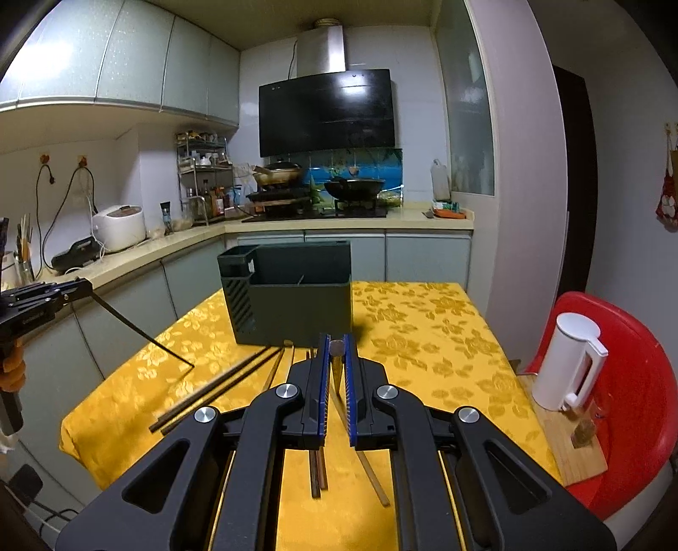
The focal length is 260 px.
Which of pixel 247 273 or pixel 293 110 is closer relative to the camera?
pixel 247 273

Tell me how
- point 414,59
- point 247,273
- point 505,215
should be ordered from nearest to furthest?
point 247,273 → point 505,215 → point 414,59

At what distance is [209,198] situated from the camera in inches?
53.89

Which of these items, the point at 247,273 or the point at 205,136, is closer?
the point at 247,273

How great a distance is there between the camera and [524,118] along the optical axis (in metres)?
0.58

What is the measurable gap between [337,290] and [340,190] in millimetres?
960

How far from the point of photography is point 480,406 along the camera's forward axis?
26.3 cm

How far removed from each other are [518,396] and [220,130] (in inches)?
79.05

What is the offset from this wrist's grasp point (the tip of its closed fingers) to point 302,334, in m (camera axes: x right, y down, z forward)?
(-0.056, 0.054, 0.284)

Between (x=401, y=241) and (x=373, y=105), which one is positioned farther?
(x=373, y=105)

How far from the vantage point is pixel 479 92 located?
2.275 ft

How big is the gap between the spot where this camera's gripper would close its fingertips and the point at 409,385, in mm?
240

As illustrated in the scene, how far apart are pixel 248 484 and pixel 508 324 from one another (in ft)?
3.46

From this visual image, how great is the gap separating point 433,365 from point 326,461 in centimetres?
21.3

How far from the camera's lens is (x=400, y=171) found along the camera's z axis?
58.63 inches

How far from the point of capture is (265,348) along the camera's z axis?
420mm

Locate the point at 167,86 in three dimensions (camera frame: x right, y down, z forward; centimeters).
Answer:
(-86.4, -97.8, 84.4)

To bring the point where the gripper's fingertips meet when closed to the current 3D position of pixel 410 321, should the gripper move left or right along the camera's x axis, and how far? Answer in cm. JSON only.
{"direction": "right", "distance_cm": 14.1}

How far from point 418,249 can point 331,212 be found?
0.48m

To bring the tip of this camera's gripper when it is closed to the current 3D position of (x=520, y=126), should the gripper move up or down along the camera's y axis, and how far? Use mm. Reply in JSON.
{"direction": "up", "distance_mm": 543}

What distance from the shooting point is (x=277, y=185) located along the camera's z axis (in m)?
1.32

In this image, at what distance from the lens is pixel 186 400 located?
11.46 inches

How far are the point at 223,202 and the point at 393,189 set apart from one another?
3.528 ft

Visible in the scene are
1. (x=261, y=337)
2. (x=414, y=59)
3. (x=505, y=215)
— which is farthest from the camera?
(x=414, y=59)

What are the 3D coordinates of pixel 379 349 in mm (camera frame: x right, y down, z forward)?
(70, 115, 408)

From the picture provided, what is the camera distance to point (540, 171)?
0.63 metres

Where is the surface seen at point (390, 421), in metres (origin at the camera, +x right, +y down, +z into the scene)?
(0.015, 0.040, 0.065)
